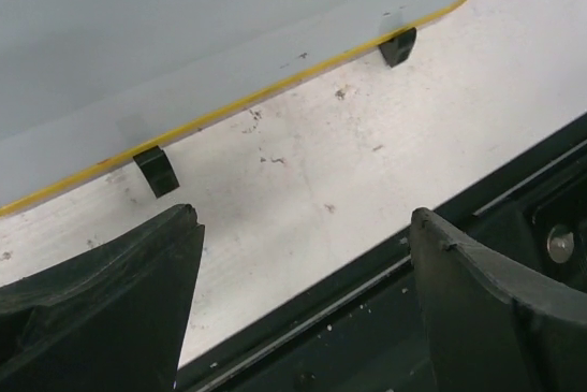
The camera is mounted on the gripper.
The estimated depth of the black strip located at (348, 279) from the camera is 29 centimeters.
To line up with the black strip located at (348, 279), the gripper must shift right.
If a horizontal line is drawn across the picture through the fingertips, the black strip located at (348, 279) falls below it.
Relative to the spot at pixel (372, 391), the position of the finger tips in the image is higher.
